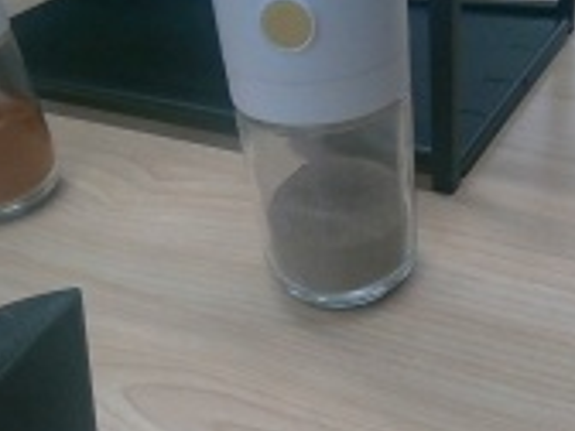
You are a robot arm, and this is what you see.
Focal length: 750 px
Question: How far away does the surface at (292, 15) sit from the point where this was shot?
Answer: Approximately 9.7 inches.

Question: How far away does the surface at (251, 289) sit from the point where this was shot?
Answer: Approximately 13.0 inches.

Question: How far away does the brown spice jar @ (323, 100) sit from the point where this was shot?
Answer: Approximately 10.3 inches.

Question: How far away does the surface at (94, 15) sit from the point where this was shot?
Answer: Approximately 25.1 inches.

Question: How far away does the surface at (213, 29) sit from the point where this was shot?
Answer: Approximately 22.4 inches.

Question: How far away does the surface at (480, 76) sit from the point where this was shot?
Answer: Approximately 17.7 inches.

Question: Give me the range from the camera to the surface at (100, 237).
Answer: The surface at (100, 237) sits about 14.6 inches away.

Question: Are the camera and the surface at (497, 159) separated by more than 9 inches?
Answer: Yes.

